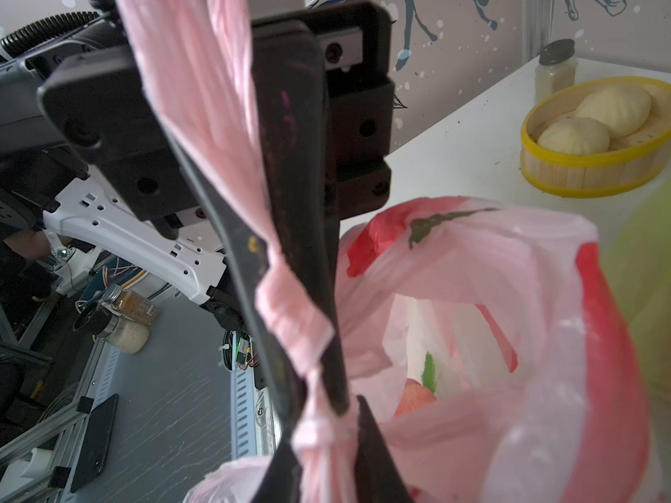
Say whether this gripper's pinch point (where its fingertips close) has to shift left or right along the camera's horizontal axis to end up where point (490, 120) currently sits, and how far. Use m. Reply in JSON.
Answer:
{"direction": "right", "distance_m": 0.311}

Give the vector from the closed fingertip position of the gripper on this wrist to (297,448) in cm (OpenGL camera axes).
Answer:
(-0.6, 0.9, 3.3)

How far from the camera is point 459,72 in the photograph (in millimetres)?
665

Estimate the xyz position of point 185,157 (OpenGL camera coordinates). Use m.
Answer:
(-0.030, 0.017, -0.055)

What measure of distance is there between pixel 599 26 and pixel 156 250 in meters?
0.85

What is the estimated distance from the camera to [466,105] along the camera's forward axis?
63.3 cm

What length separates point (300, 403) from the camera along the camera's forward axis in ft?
0.19

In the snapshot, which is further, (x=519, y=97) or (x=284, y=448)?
(x=519, y=97)

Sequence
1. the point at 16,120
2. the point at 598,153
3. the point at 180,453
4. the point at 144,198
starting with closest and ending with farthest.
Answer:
the point at 144,198, the point at 16,120, the point at 598,153, the point at 180,453

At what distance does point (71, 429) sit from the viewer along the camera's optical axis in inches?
23.11

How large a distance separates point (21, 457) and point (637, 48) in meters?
1.45

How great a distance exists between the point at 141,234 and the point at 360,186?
0.33 metres

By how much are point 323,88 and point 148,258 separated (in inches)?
14.27

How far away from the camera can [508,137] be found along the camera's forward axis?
52.4 centimetres

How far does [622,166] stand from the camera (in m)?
0.35

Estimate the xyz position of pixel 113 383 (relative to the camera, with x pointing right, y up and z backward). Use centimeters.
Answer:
(-48.9, -27.2, -61.0)

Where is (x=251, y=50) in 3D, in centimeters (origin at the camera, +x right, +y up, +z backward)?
(-1.8, 4.1, -6.0)

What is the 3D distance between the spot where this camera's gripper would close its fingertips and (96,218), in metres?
0.36

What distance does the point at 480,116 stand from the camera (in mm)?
592

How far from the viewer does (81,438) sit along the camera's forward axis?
0.56m

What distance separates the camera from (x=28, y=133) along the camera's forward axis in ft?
0.69

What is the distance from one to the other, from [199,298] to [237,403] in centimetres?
18.1

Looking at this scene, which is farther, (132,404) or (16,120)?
(132,404)

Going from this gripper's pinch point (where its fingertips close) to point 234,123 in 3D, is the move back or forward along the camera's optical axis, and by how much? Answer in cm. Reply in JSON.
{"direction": "back", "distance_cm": 3.8}

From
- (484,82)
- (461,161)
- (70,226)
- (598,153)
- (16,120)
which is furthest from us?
(484,82)

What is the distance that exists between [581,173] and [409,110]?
0.41 meters

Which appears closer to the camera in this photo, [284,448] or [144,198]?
[284,448]
